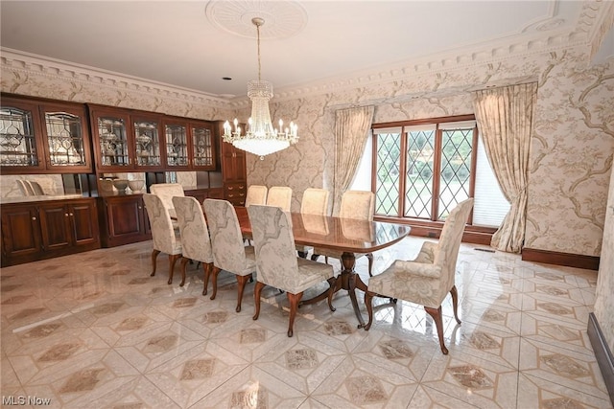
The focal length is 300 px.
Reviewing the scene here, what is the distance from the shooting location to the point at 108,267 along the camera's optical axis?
11.6ft

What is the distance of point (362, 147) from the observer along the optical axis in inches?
195

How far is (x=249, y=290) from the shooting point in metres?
2.89

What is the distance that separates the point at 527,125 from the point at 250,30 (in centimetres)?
343

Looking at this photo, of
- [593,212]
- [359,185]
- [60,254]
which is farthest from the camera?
[359,185]

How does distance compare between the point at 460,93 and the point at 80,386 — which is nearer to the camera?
the point at 80,386

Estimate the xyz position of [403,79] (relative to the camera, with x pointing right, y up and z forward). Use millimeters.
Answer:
(1347, 1743, 4145)

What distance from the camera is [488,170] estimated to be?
4.24m

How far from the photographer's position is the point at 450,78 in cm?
379

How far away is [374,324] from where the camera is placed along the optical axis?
88.1 inches

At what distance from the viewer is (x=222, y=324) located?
2264 mm

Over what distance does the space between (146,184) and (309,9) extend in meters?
3.92

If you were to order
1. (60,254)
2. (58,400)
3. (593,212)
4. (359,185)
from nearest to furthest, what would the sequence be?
(58,400) → (593,212) → (60,254) → (359,185)

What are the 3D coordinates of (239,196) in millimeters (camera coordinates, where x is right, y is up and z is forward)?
(-1391, 158, 6102)

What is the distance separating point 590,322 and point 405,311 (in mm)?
1203

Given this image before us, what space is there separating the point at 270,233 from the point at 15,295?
267 centimetres

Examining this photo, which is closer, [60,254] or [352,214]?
[352,214]

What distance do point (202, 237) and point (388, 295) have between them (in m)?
1.65

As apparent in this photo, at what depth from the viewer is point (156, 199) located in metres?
2.85

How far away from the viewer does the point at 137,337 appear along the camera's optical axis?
209 cm

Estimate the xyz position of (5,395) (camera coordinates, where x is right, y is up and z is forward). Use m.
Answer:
(-1.59, -1.00, 1.56)

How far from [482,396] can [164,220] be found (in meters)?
2.80

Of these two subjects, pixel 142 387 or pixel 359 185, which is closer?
pixel 142 387
